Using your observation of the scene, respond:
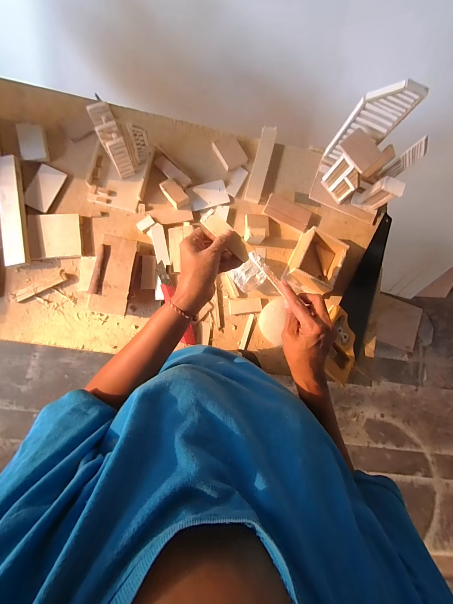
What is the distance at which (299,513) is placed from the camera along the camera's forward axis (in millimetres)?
198

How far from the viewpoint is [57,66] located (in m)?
0.84

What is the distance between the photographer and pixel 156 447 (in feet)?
0.70

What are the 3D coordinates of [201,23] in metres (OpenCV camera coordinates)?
(-0.074, -0.817, 0.736)

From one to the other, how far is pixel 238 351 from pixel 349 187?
42.5 cm

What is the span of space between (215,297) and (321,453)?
0.34 metres

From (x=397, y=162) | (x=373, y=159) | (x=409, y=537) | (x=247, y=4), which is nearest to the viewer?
(x=409, y=537)

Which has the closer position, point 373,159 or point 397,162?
point 373,159

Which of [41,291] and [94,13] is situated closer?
[41,291]

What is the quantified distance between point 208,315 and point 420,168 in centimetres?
133.4

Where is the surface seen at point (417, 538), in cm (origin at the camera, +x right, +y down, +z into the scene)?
(20.3, 25.2, 26.8)

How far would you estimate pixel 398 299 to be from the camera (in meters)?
1.51

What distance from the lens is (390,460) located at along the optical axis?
137.4cm

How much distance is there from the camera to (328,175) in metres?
0.58

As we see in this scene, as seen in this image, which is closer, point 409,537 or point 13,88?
point 409,537

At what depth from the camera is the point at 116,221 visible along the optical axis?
53.2 centimetres

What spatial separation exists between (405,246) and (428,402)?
0.92 meters

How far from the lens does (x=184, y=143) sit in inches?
22.33

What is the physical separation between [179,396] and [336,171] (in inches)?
22.16

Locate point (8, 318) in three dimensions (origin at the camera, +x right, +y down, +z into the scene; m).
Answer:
(-0.423, 0.031, 0.488)

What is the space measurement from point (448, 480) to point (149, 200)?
2.05m

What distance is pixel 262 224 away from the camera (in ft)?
1.81

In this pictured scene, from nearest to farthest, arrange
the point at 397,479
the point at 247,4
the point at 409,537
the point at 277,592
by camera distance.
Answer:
the point at 277,592, the point at 409,537, the point at 247,4, the point at 397,479
